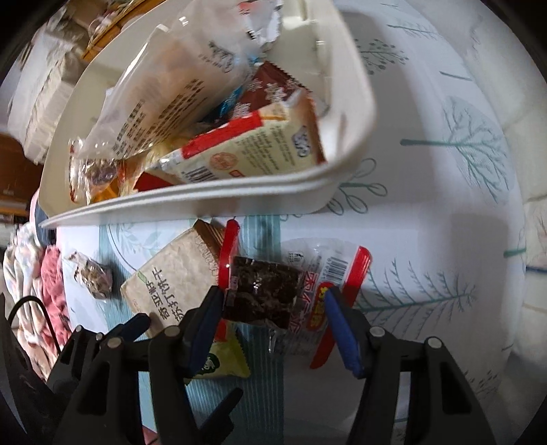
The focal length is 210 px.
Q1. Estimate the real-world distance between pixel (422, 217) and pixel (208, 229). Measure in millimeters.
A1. 149 millimetres.

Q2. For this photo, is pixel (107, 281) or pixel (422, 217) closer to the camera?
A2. Pixel (422, 217).

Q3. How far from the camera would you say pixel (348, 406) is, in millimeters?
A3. 119 millimetres.

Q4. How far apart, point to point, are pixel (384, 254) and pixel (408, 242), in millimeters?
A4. 20 millimetres.

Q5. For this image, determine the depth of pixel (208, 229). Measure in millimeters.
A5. 140 millimetres.

